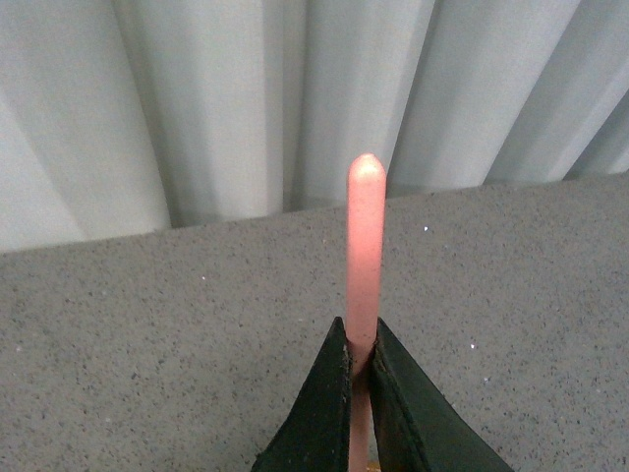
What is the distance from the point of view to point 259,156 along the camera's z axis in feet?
1.105

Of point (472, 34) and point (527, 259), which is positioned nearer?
point (472, 34)

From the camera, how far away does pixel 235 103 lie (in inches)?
11.79

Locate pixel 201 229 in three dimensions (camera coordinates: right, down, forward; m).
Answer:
(-0.107, -0.011, 0.372)

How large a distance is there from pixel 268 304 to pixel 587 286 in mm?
299

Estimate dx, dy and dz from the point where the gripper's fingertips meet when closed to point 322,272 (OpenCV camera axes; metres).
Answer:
(-0.001, 0.006, 0.250)

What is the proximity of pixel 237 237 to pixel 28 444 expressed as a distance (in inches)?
8.30

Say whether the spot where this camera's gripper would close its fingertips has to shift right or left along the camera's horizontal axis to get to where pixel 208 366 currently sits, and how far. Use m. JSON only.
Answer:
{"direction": "left", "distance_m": 0.085}

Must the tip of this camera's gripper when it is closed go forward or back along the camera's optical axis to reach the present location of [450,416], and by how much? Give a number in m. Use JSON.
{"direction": "back", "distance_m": 0.033}

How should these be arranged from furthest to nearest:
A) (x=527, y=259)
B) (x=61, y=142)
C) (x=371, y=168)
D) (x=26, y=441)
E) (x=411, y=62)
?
1. (x=527, y=259)
2. (x=411, y=62)
3. (x=61, y=142)
4. (x=26, y=441)
5. (x=371, y=168)

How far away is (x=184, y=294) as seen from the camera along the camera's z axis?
1.055 feet

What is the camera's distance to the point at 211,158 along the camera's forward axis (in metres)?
0.352

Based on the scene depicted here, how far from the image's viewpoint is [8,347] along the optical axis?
280mm

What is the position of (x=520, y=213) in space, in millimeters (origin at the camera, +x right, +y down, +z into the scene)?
(227, -30, 429)

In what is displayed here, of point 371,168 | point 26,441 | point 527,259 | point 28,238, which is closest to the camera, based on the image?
point 371,168

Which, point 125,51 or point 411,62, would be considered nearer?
point 125,51

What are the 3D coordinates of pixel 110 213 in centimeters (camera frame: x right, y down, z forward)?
(-17.6, -2.3, 33.5)

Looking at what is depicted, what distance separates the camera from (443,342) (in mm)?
314

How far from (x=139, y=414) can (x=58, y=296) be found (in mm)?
125

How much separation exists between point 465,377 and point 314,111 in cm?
26.3

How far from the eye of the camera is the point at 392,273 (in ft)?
1.170

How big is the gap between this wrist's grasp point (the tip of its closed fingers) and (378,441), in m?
0.028

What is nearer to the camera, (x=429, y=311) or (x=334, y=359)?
(x=334, y=359)

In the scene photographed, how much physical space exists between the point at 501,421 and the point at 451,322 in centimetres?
8.1

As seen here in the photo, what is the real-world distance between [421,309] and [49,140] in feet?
1.010

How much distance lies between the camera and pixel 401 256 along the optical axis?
37.2 cm

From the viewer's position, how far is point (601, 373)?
1.008ft
